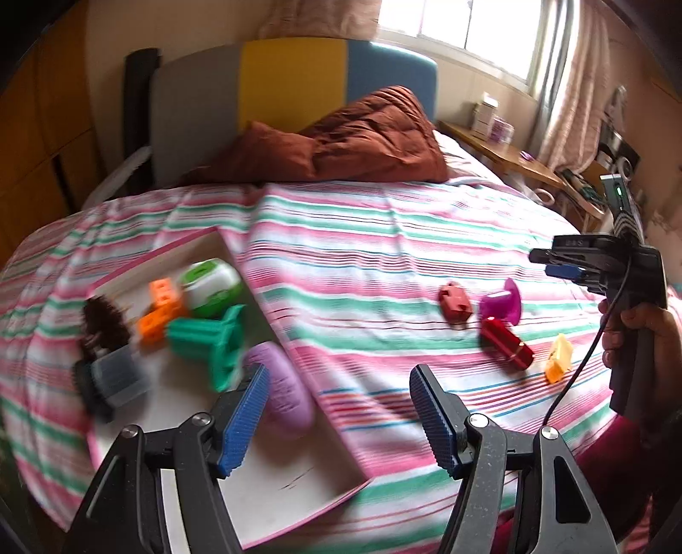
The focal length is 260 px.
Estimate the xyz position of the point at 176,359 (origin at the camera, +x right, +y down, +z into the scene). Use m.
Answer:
(-0.146, 0.056, 0.199)

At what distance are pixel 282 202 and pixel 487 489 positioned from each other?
0.391 m

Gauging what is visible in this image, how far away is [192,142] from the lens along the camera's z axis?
737mm

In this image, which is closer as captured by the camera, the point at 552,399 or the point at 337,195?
the point at 552,399

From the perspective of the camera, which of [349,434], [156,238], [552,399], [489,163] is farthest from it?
[489,163]

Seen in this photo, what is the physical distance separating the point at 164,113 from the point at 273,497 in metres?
1.139

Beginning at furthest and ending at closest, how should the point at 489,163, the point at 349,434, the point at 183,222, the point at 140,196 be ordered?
the point at 489,163 > the point at 140,196 > the point at 183,222 > the point at 349,434

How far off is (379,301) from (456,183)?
0.447 meters

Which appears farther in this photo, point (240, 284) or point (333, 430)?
point (240, 284)

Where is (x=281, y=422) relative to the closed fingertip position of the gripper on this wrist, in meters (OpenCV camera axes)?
(-0.038, 0.048, 0.027)

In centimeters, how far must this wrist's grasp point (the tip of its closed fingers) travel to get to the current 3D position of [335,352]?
9.4

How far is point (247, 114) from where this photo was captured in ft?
2.367

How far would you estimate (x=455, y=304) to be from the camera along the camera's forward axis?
0.263 metres

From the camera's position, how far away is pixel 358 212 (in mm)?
381

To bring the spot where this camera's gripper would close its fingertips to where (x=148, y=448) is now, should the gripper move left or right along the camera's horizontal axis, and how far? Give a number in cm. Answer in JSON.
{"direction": "left", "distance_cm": 6.1}

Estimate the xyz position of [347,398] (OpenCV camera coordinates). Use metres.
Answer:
(0.006, 0.076, 0.188)

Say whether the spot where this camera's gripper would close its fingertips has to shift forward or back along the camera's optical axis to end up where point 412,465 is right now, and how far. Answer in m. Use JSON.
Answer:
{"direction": "forward", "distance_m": 0.032}

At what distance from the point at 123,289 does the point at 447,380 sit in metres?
0.369

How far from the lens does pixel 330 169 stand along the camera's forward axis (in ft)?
1.353

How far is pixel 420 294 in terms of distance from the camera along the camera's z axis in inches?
11.12

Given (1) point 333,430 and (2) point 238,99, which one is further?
(2) point 238,99

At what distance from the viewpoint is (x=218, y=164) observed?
37.3 centimetres

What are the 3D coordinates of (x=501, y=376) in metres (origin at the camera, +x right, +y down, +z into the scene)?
(0.167, 0.081, 0.222)

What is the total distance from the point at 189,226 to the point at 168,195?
0.455ft

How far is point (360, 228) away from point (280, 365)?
0.238 meters

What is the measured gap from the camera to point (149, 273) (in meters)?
0.253

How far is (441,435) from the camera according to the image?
0.074 meters
